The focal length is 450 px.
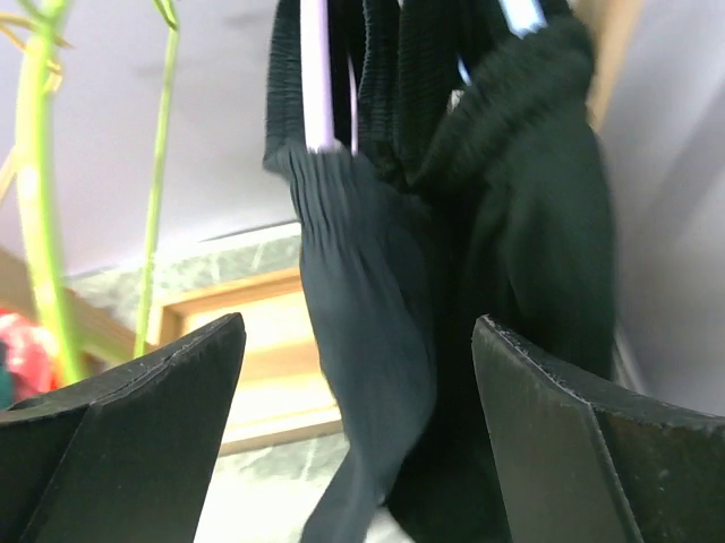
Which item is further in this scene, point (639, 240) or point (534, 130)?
point (639, 240)

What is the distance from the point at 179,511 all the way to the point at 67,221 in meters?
0.760

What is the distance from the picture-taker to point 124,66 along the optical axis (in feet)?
1.667

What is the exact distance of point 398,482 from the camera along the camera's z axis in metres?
0.456

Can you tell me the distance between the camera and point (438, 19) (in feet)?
0.968

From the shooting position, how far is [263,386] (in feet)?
2.053

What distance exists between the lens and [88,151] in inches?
23.58

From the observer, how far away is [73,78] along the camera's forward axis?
1.673 feet

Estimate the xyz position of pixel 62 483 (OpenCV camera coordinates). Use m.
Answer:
(-0.045, 0.031, 0.064)

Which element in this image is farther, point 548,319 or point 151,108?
point 151,108

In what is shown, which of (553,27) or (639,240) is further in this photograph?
(639,240)

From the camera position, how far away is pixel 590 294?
0.567 ft

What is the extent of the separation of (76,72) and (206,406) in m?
0.555

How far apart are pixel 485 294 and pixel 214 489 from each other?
1.627 feet

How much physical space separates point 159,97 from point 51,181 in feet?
1.314

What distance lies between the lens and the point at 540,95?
0.547 feet

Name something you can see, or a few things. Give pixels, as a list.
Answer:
- thin pale lilac plastic hanger (318, 70)
- dark navy soft fabric shorts (365, 273)

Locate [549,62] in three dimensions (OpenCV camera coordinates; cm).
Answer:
(6.6, -7.7, 16.4)
